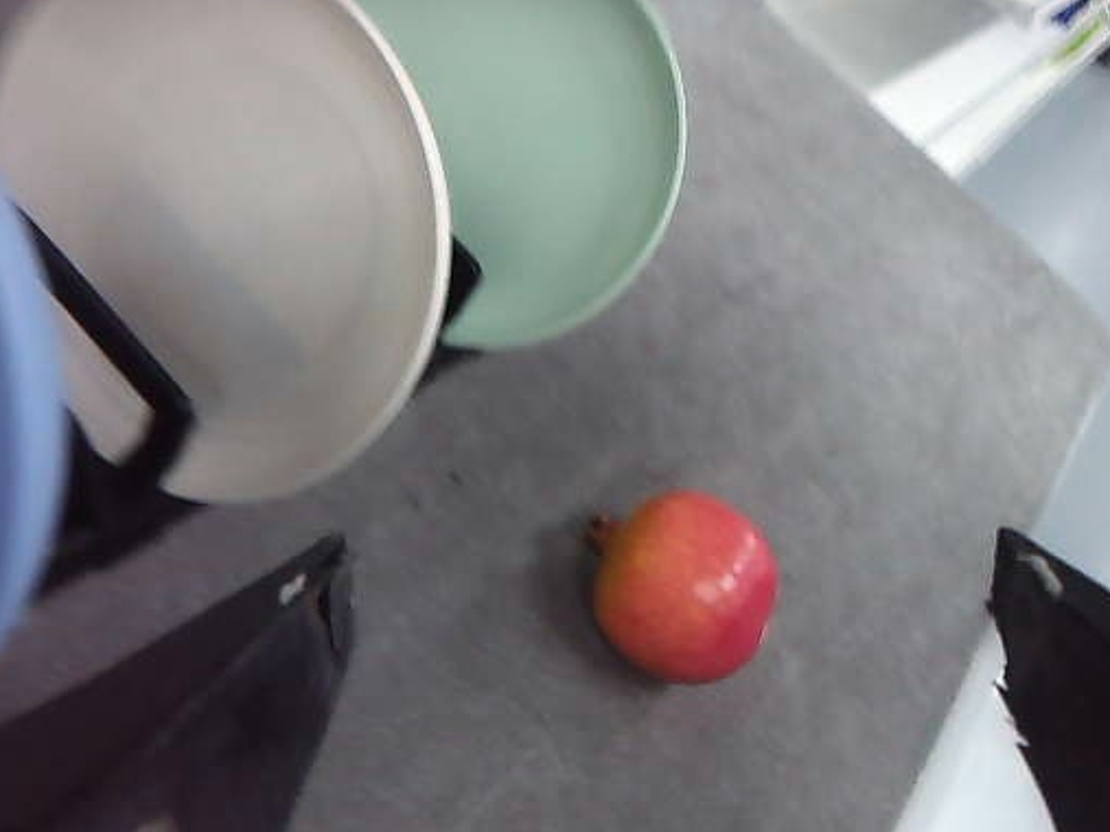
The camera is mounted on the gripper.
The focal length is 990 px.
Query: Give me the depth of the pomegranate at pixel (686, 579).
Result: Depth: 41.7cm.
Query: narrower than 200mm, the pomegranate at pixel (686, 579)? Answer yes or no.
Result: yes
